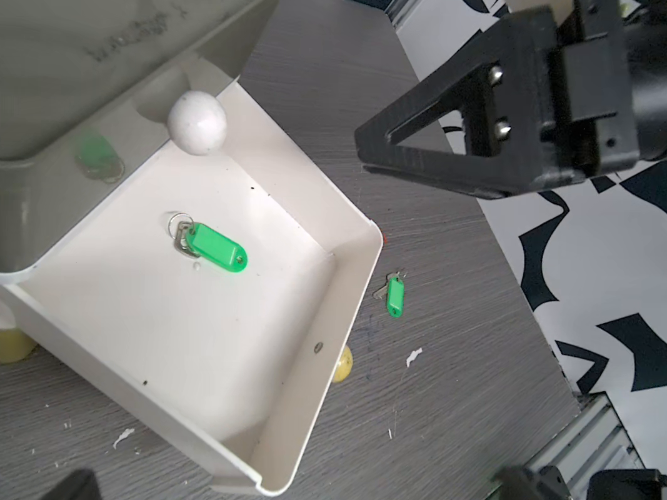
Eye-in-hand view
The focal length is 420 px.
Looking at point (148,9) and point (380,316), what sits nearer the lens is point (148,9).
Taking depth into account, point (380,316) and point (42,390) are 32.9 cm apart.
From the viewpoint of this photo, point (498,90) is 17.9 cm away.
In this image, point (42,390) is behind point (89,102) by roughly 12.4 cm.
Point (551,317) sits 73.9 cm from the camera.
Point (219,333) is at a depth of 27.3 cm.
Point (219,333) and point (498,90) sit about 20.5 cm from each other.
